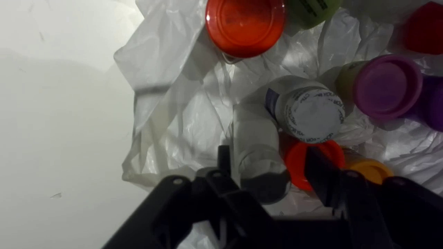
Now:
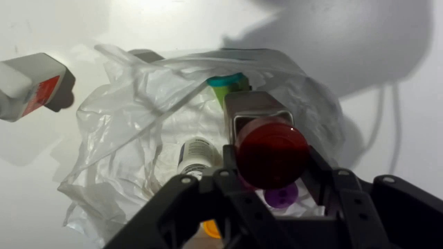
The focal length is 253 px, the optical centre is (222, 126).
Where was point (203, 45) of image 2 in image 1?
out of view
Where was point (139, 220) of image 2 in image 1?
on the gripper
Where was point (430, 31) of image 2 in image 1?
out of view
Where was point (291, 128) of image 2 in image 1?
moved
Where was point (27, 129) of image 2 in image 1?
[77, 137]
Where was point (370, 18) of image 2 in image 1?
out of view
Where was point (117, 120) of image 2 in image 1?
[172, 42]
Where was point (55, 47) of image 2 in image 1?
[79, 17]
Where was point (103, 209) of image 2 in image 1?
hidden
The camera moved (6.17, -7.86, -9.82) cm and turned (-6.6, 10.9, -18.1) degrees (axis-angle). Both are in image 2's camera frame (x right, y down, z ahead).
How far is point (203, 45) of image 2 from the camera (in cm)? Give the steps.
In image 1: out of view, so can't triangulate
Depth ≈ 30.3 cm
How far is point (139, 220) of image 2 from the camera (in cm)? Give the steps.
In image 1: it moves with the camera, so can't triangulate
Depth ≈ 9.2 cm
